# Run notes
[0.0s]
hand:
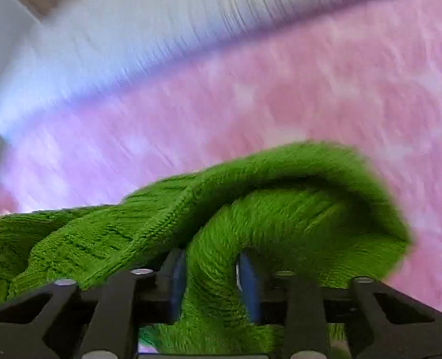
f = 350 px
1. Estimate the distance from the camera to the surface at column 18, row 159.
Somewhere near 110.1 cm.
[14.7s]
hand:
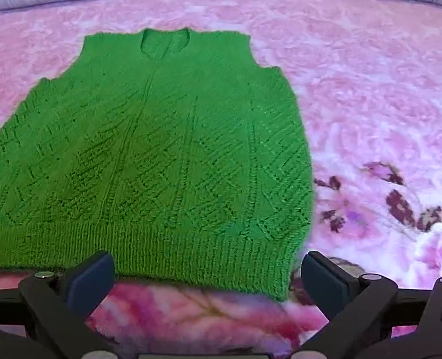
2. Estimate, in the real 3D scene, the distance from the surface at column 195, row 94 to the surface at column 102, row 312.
About 29.8 cm.
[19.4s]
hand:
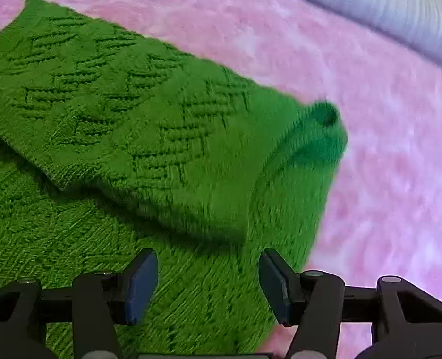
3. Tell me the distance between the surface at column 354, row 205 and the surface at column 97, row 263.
Straight line: 22.6 cm.
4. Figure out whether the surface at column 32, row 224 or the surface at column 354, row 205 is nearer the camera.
The surface at column 32, row 224 is nearer the lens.
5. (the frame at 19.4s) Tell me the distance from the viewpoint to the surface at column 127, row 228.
Maybe 19.7 cm.
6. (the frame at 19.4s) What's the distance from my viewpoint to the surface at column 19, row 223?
Its depth is about 17.8 cm.
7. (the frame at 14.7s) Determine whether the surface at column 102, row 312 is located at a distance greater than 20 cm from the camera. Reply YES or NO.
YES.
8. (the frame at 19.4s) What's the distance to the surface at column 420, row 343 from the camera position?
Its depth is about 5.8 cm.
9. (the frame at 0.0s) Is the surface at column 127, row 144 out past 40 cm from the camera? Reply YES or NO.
YES.
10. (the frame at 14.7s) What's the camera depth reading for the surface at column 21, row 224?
28.7 cm, roughly.
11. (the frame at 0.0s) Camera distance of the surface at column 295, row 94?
Around 64.6 cm.
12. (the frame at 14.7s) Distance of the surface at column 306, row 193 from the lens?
That's 32.0 cm.
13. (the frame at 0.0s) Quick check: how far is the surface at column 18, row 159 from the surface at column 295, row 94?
97.0 cm or so.
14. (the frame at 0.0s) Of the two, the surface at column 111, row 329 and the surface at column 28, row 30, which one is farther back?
It would be the surface at column 28, row 30.
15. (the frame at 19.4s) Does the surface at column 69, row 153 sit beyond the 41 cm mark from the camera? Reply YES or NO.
NO.
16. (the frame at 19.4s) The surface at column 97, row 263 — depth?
About 17.1 cm from the camera.
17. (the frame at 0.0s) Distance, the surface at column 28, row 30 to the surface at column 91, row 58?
I get 156.9 cm.
